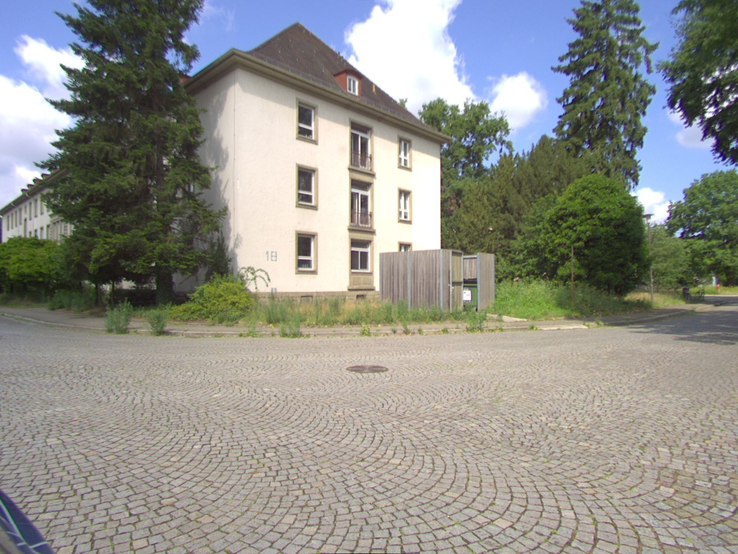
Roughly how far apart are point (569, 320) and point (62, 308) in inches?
1125

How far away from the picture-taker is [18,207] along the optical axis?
5934 centimetres

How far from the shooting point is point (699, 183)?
70.8m

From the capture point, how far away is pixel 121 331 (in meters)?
15.8

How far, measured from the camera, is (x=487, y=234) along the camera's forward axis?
3520cm

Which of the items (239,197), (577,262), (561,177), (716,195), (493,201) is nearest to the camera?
(239,197)

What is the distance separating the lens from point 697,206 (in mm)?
66993

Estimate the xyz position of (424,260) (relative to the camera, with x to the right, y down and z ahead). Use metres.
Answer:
(2.20, -0.63, 18.27)

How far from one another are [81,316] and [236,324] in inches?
433

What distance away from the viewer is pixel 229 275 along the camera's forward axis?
2013cm

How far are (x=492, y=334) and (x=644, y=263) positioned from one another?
1484 centimetres

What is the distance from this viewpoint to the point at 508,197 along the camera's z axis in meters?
34.4

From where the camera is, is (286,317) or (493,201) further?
(493,201)

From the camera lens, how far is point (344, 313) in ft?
54.0

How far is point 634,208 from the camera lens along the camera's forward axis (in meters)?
23.3

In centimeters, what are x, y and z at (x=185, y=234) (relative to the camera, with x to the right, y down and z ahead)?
(-855, -191, 2134)

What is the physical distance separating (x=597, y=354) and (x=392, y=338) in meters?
5.54

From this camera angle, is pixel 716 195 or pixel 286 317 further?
pixel 716 195

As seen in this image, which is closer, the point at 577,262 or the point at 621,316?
the point at 621,316

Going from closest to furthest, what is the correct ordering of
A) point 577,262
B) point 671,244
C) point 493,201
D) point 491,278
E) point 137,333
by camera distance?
point 137,333 → point 491,278 → point 577,262 → point 493,201 → point 671,244

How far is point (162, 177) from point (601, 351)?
62.5 ft

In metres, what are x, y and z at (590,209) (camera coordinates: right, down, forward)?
(11.18, -3.30, 23.31)

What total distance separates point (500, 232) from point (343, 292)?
14.4 meters
